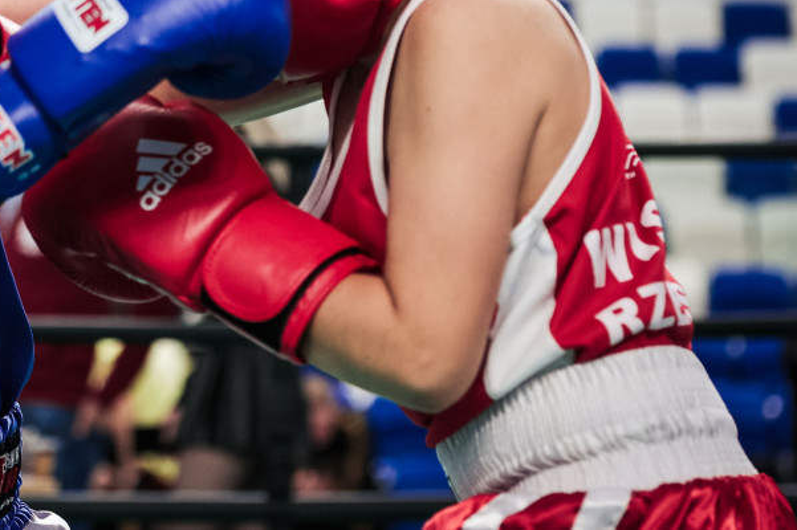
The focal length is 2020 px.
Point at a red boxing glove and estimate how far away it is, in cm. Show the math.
Position in the image: (188, 225)
Edge pixels: (53, 168), (336, 285)
Size in the image = √((336 - 53)² + (285 - 168)²) = 306 px
Actual size ≈ 20.3 cm
Distance = focal length × actual size / size in the image = 2020 × 20.3 / 306 = 134.0 cm
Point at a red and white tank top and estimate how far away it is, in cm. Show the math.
Position in the image: (552, 245)
Edge pixels: (401, 13), (609, 351)
Size in the image = √((609 - 401)² + (351 - 13)²) = 397 px
Actual size ≈ 26.4 cm
Distance = focal length × actual size / size in the image = 2020 × 26.4 / 397 = 134.3 cm
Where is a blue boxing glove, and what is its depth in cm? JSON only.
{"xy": [110, 57], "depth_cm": 124.3}
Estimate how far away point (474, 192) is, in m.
1.27
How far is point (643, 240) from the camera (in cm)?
136.3
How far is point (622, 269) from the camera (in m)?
1.34
